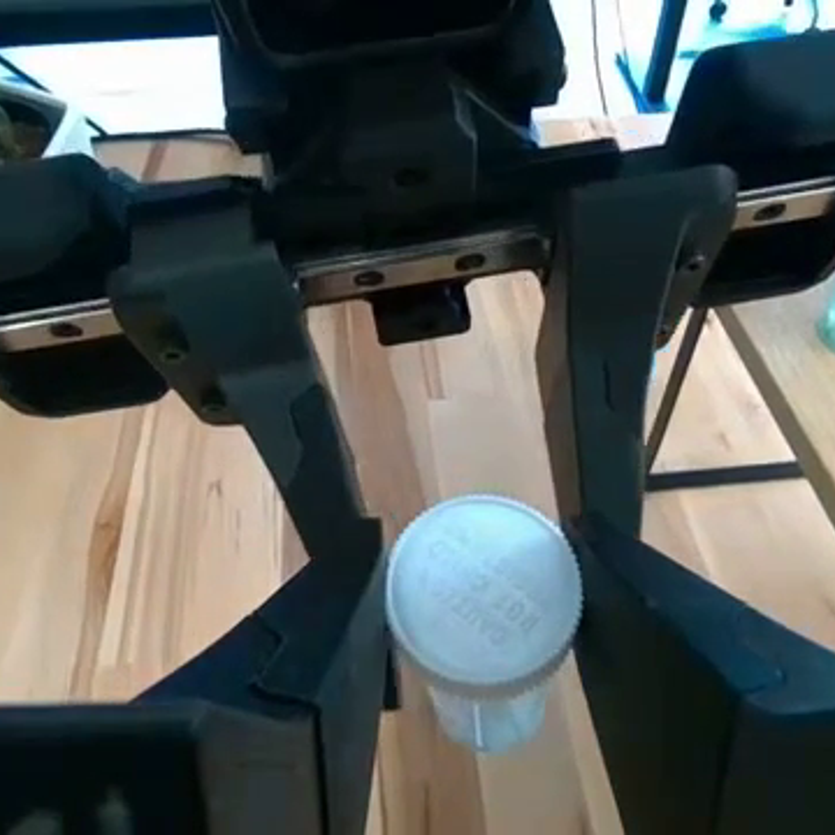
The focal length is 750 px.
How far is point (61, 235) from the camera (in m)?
0.128
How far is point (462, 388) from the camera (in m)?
0.484
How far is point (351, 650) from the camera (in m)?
0.072
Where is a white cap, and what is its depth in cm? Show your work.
Location: (481, 569)
Endpoints: (483, 497), (483, 696)
Apparent span = 696 − 497 = 199 px
Actual span ≈ 2.6 cm
Distance from the camera = focal length × actual span / apparent span = 750 × 2.6 / 199 = 9.8 cm
